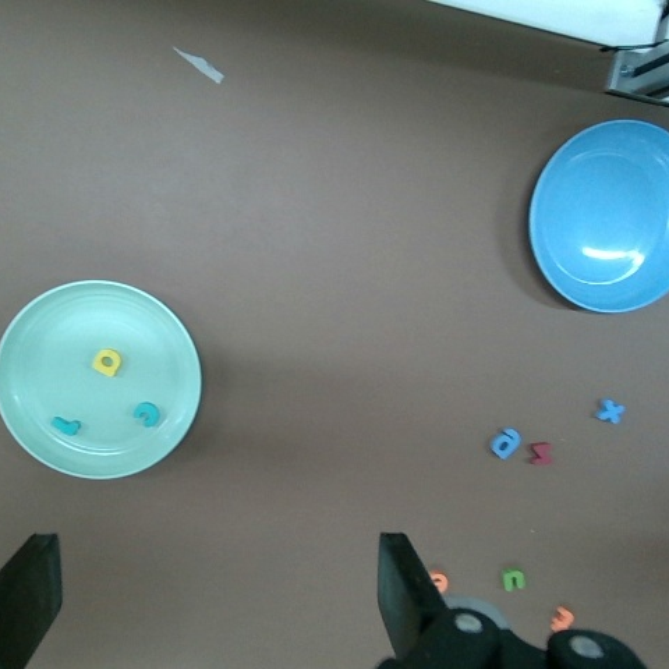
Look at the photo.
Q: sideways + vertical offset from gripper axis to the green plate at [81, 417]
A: 166 mm to the left, then 49 mm down
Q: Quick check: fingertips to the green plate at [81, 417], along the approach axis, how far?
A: ~379 mm
